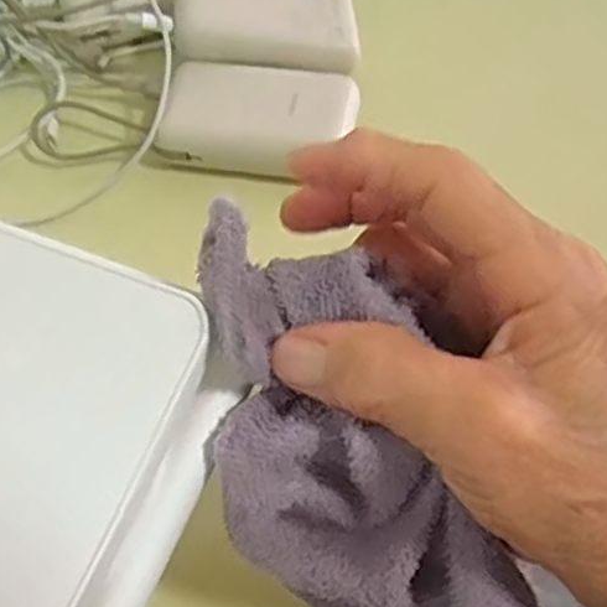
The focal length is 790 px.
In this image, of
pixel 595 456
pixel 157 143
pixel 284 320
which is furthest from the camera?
pixel 157 143

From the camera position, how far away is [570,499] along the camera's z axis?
19.5 centimetres

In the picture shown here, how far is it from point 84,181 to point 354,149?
26.0 centimetres

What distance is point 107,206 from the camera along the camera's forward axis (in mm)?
430

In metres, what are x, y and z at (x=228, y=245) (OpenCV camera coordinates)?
(-0.021, -0.016, 0.226)

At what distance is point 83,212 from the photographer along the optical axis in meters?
0.428

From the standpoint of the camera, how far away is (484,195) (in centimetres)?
20.6

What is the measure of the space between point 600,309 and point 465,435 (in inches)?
1.86

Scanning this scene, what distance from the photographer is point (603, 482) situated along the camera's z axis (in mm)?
196

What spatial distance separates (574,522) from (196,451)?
10.2 centimetres

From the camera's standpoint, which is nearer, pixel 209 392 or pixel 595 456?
pixel 595 456

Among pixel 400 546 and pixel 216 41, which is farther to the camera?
pixel 216 41

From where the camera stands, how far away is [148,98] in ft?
1.472

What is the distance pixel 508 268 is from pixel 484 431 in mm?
42

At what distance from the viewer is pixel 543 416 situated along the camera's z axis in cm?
19.4

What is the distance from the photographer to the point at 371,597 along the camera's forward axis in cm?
23.7

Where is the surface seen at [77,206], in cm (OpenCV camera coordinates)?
(-12.3, -5.3, 42.9)

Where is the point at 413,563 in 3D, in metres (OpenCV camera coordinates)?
(0.032, 0.076, 0.230)

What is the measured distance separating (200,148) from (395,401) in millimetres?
252

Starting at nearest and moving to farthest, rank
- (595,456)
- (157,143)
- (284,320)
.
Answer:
(595,456) → (284,320) → (157,143)

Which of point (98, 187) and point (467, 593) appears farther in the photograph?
point (98, 187)

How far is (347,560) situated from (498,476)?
0.231ft

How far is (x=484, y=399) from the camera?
0.193 meters
